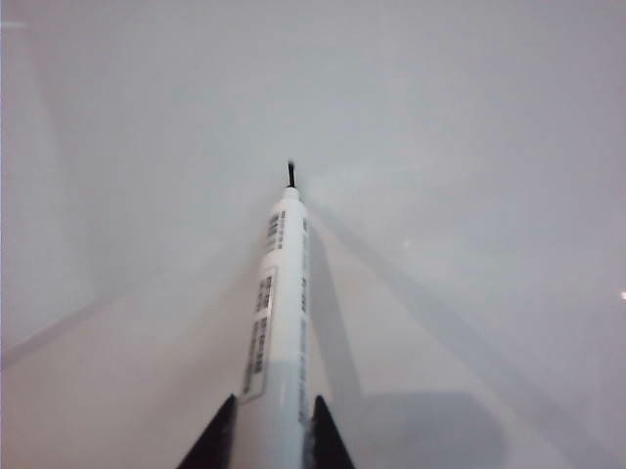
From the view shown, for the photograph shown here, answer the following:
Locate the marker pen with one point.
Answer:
(279, 313)

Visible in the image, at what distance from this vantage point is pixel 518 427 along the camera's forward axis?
0.587ft

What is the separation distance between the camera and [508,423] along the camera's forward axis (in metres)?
0.18

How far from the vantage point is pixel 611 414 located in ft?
0.54
